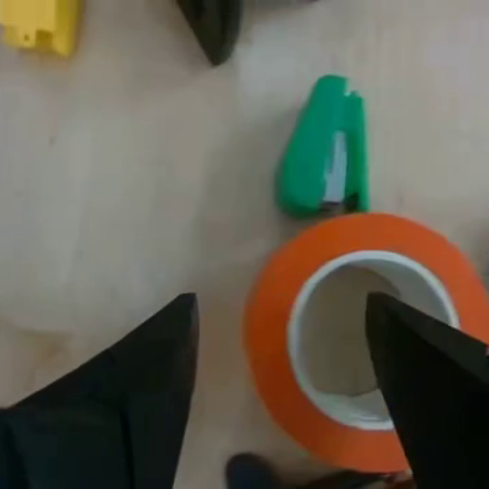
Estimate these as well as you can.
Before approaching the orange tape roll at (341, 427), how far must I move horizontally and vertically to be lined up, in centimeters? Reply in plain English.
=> The offset is 1.1 cm to the right and 2.1 cm down.
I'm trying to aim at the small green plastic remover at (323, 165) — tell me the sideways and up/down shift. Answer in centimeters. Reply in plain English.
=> 1.0 cm to the right and 3.4 cm up to line up with the small green plastic remover at (323, 165).
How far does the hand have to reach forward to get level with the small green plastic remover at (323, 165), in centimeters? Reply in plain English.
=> The small green plastic remover at (323, 165): 2.4 cm.
